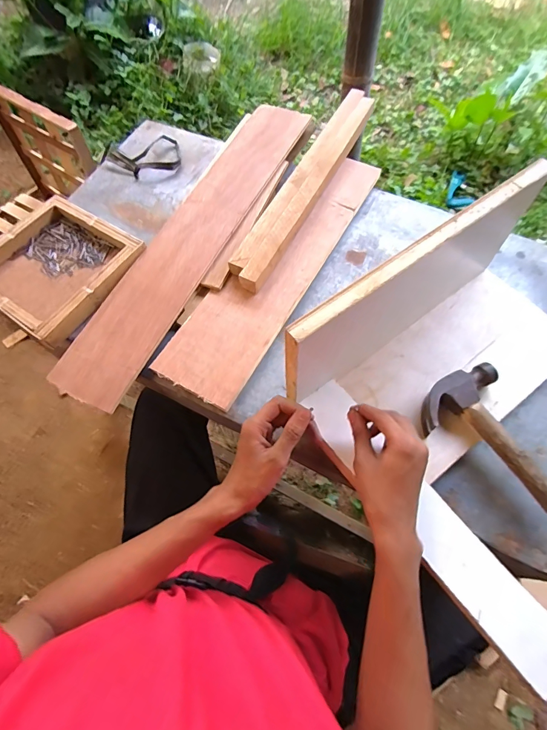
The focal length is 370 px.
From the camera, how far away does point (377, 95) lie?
6.698 ft

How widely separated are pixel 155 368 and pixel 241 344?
0.426ft

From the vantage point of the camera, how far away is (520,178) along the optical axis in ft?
1.414

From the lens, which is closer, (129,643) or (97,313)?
(129,643)

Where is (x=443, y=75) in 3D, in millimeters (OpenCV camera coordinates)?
(970, -1645, 2098)

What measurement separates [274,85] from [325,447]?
2304mm

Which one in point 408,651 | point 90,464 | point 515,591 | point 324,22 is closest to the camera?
point 408,651

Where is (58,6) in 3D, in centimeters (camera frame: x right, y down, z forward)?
(-92.5, -154.6, 158.9)

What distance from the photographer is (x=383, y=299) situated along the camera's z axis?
0.557 meters

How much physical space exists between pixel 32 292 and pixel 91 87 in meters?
1.787

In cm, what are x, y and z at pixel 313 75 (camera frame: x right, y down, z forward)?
(23.0, -165.3, 210.8)

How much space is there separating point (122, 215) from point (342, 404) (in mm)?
564

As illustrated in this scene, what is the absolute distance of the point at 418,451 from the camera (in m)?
0.368

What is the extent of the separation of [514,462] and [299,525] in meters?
0.707

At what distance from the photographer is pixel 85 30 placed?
1.672m

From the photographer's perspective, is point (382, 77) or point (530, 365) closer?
point (530, 365)

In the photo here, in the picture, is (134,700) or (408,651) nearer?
(134,700)

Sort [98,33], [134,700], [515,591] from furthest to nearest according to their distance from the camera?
1. [98,33]
2. [515,591]
3. [134,700]

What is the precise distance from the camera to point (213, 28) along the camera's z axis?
2.086 metres

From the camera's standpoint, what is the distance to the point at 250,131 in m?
0.762

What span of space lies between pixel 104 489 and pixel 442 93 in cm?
253.3

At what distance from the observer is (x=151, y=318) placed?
56.8 cm

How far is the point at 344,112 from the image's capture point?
0.746 m
